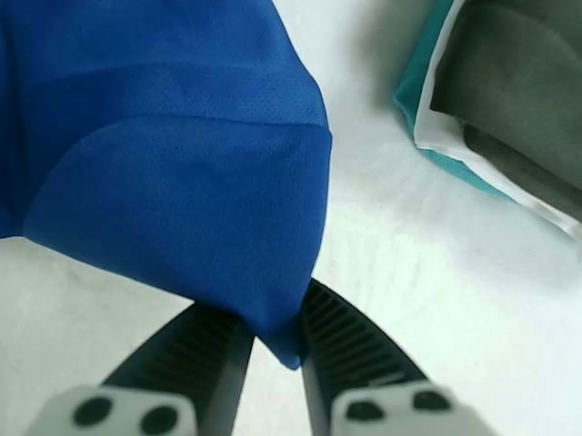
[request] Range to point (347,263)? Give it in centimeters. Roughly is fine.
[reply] 20 centimeters.
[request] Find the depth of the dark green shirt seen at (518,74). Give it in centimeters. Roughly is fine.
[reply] 13 centimeters.
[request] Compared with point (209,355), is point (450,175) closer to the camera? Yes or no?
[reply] No.
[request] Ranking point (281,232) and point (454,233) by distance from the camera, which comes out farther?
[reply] Point (454,233).
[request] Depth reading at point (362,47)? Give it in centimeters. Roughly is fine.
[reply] 18 centimeters.
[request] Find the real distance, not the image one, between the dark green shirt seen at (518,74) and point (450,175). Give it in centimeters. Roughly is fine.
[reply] 7 centimeters.
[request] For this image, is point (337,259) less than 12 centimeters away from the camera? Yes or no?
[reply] No.
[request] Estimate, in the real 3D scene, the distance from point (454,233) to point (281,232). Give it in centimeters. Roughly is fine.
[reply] 12 centimeters.
